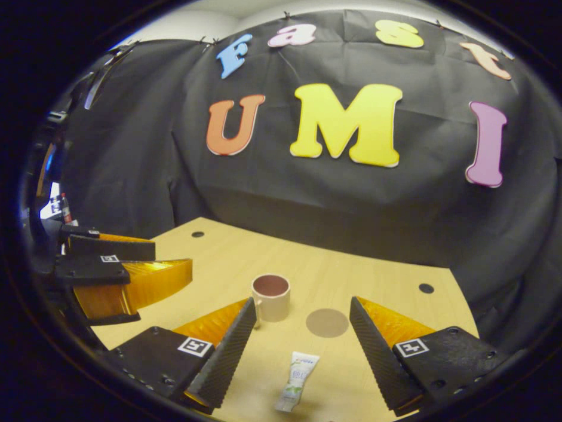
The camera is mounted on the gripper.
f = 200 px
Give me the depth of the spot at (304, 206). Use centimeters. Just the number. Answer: 77.2
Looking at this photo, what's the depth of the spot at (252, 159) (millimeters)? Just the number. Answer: 861
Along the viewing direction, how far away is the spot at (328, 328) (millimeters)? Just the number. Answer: 379
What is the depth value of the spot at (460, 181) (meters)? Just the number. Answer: 0.414
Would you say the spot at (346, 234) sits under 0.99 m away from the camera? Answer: Yes
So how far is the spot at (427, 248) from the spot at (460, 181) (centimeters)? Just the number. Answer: 31.3
